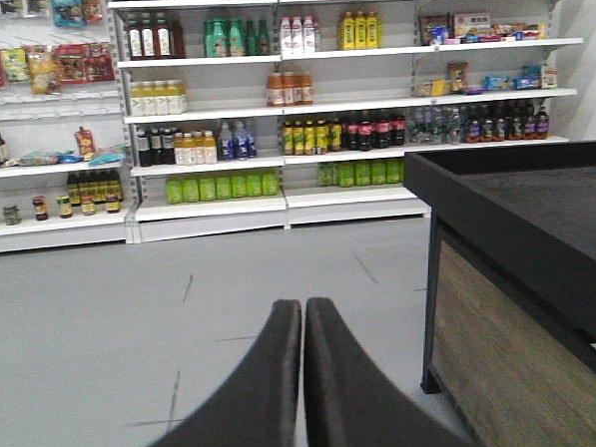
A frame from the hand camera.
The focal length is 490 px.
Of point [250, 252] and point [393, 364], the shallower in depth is point [393, 364].
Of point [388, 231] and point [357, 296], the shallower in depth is point [357, 296].
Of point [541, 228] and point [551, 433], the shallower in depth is point [541, 228].
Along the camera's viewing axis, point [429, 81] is 314cm out.
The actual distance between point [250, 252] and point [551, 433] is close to 188cm.
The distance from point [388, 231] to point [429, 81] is 105cm.
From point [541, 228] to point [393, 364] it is 100cm.
